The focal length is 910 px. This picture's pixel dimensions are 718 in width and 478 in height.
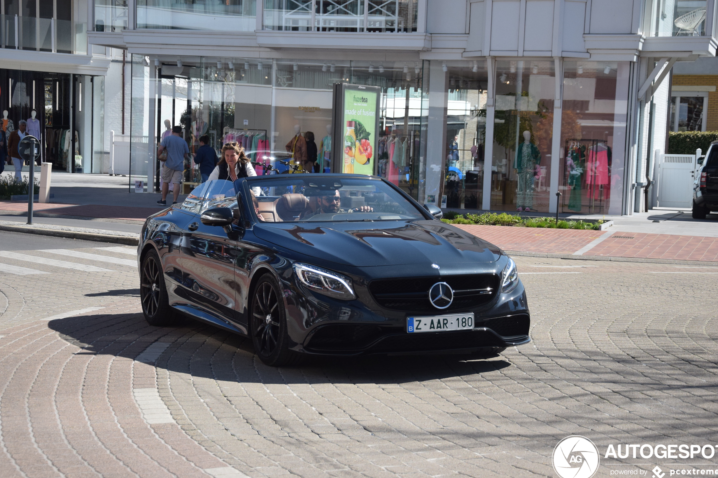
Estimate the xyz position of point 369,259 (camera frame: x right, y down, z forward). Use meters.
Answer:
(0.07, 0.14, 6.11)

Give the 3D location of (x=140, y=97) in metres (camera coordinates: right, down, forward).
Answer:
(-6.65, -4.30, 27.58)

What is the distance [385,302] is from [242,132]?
810 inches

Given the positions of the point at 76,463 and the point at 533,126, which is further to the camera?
the point at 533,126

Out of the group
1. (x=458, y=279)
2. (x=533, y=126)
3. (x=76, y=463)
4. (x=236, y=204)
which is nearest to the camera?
(x=76, y=463)

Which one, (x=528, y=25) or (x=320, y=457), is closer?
(x=320, y=457)

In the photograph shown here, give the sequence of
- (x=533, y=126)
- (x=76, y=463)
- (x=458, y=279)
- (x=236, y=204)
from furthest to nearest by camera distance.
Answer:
(x=533, y=126)
(x=236, y=204)
(x=458, y=279)
(x=76, y=463)

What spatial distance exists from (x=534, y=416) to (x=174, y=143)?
60.0 feet

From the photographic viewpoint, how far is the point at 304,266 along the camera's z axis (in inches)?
242

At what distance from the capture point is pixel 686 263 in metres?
14.0

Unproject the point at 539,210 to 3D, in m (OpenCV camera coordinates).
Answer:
(4.59, -0.72, 23.17)

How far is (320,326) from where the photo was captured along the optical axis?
19.7 feet

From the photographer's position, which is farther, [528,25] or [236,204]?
[528,25]

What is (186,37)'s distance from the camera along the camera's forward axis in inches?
1008

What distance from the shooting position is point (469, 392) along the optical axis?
5854mm

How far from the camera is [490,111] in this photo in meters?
23.5

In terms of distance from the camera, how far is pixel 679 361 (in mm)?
6744

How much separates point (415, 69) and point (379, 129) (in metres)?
1.94

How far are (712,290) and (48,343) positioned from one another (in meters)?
7.66

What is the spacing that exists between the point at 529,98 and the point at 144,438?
19815 mm

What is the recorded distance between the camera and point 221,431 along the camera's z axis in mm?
4929

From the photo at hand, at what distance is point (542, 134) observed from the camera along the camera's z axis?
23.2 m

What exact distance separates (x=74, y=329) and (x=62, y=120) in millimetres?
32218
